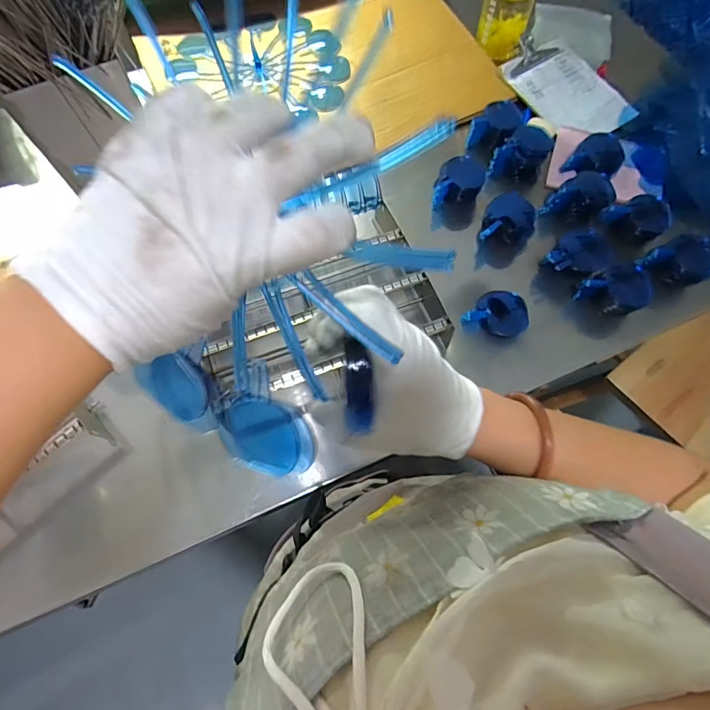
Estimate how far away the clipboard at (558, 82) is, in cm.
79.6
